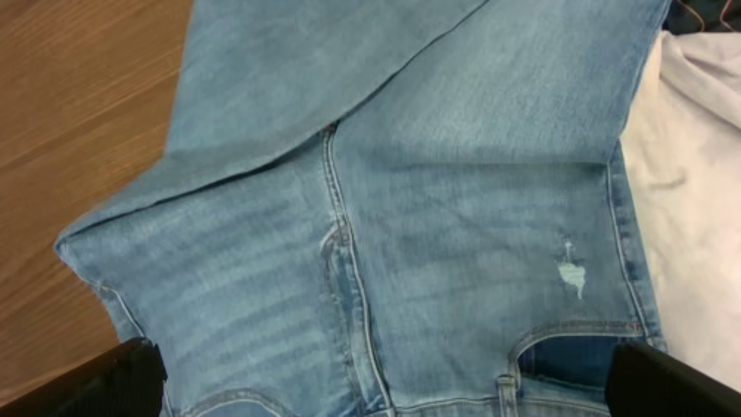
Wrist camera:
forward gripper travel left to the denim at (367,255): 0.262 m
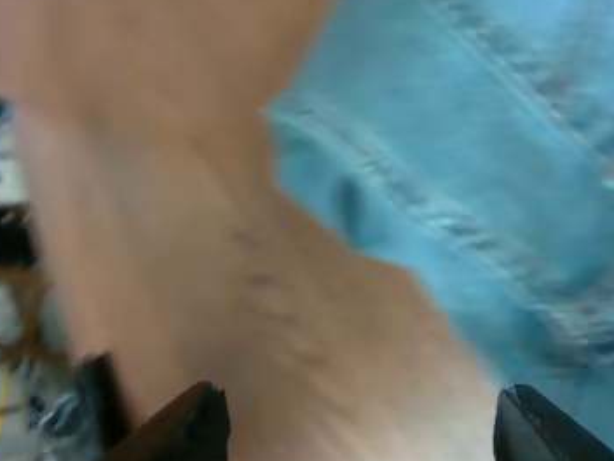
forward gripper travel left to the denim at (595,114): 0.149 m
